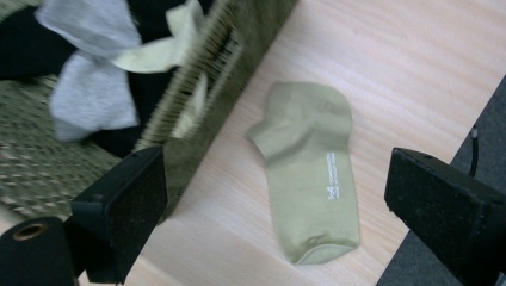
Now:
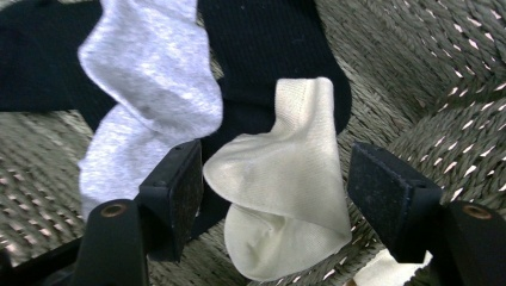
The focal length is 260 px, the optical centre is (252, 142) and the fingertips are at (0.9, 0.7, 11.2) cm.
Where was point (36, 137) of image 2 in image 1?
[30, 101]
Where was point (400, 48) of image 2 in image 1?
out of view
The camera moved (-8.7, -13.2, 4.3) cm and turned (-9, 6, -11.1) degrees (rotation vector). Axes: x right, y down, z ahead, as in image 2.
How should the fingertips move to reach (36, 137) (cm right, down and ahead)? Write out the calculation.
Same point in image 1: (30, 101)
Lens distortion: small
Corrected for the turn = (30, 101) rotated by (9, -6, 11.1) degrees = (-18, -2)
Disparity in y = -2 - 137 = -139 px
Pixels from centre = -2 - 142 = -144 px
Depth = (focal length * move down - pixels from centre * move ahead) / disparity = (260 * (-13.2) - (-144) * 4.3) / (-139) = (-3432 - (-619.2)) / (-139) = -2812.8 / (-139) = 20.2 cm
Right of the camera: about -17.0 cm
Down from the camera: about -0.4 cm
From the fingertips = (right, down, depth) - fingertips = (-17.0, -0.4, 20.2) - (0.9, 0.7, 11.2) = (-17.9, -1.1, 9.0) cm
Between the fingers? no
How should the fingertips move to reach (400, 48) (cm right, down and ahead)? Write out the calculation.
Same point in image 1: out of view, so can't triangulate
Estimated depth: about 17.2 cm
Right of the camera = (x - centre x) * depth / focal length = (400 - 252) * 17.2 / 260 = 9.8 cm
Down from the camera = (y - centre y) * depth / focal length = (48 - 142) * 17.2 / 260 = -6.2 cm
From the fingertips = (right, down, depth) - fingertips = (9.8, -6.2, 17.2) - (0.9, 0.7, 11.2) = (8.9, -6.9, 6.0) cm
Between the fingers? no
